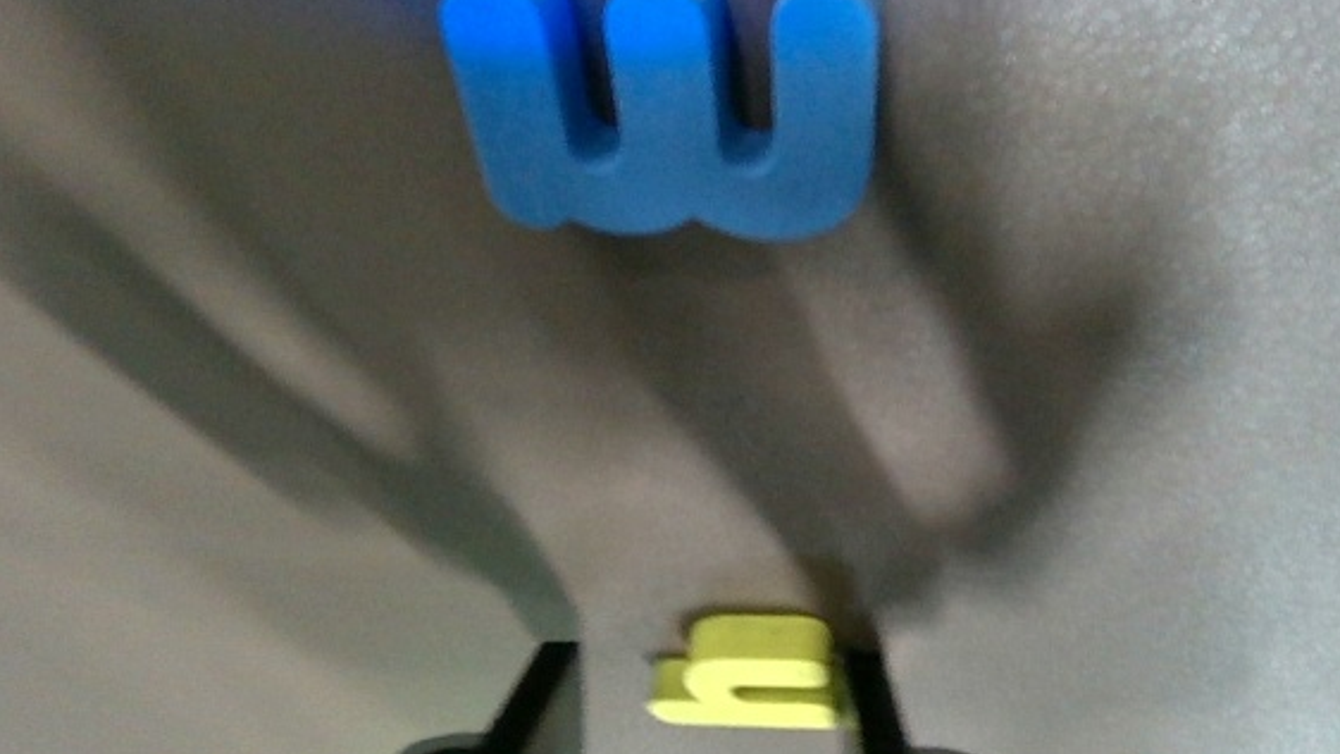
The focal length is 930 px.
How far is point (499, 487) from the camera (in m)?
0.132
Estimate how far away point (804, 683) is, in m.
0.141
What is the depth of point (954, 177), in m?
0.088
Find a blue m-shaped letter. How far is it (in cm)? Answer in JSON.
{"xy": [675, 161], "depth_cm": 8.2}
